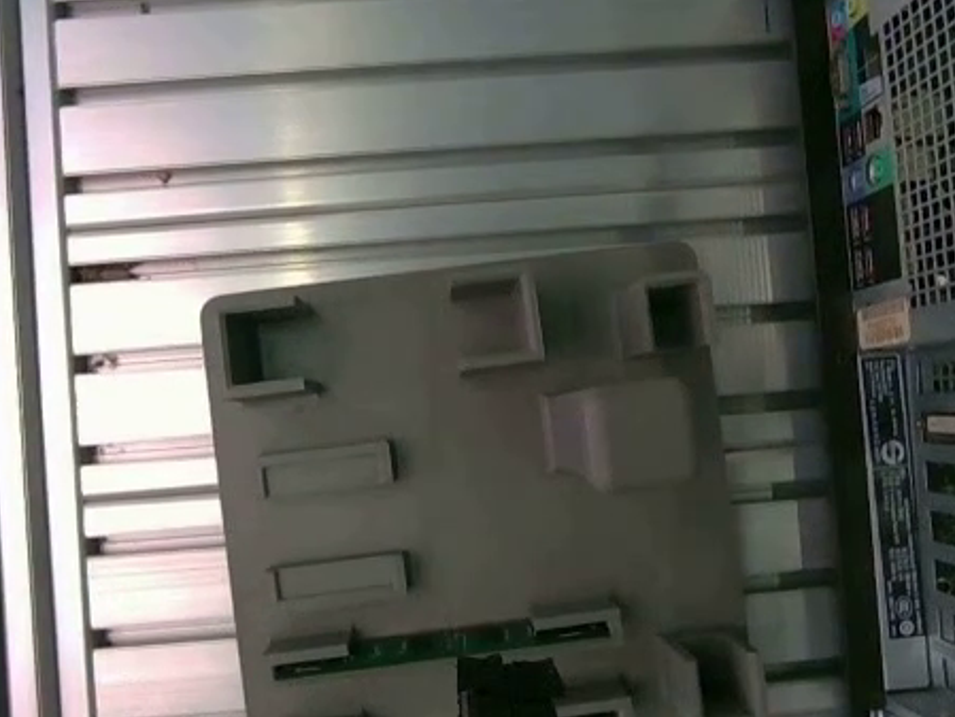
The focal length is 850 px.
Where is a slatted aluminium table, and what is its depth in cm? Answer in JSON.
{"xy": [417, 132], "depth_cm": 37.4}
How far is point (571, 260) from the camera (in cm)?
36.8
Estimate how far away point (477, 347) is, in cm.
36.3
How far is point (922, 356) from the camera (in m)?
0.34
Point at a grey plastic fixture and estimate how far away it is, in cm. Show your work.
Location: (458, 494)
Opposite edges: (226, 540), (727, 481)
Size in the image = sqrt((727 - 226)^2 + (540 - 481)^2) = 504 px
True size ≈ 21.6 cm
Depth = focal length * true size / size in the image = 850 * 21.6 / 504 = 36.4 cm
